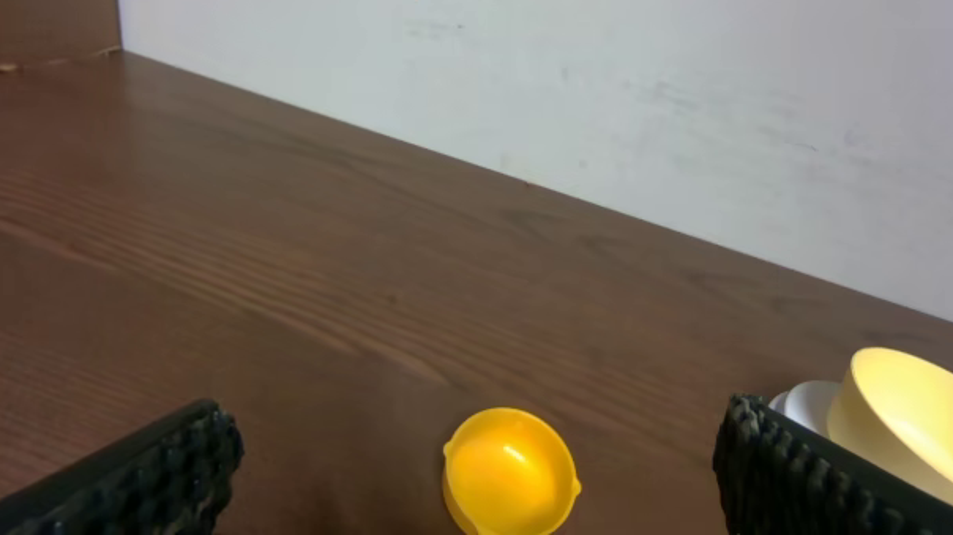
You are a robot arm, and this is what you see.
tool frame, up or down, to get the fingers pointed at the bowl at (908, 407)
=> down
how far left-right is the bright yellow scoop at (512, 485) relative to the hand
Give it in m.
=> right by 0.016 m
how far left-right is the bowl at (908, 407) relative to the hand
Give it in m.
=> right by 0.277 m
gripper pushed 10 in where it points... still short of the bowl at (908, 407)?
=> no
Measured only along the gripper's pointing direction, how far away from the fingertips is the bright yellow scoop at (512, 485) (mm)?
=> 113 mm
